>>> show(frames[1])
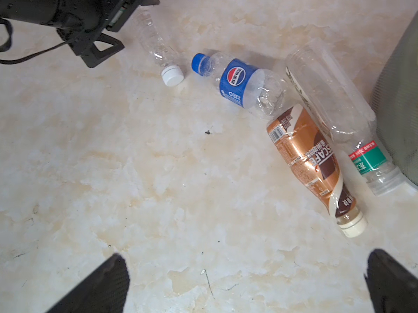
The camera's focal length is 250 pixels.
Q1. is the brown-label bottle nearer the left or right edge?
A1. right

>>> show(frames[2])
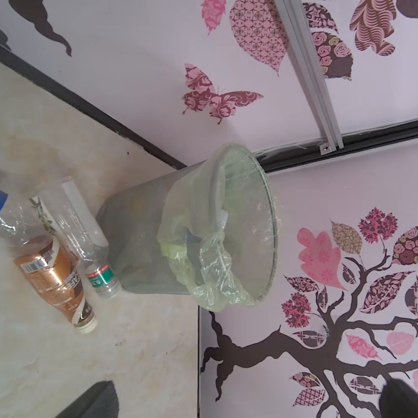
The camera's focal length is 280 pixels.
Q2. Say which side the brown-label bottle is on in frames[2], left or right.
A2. left

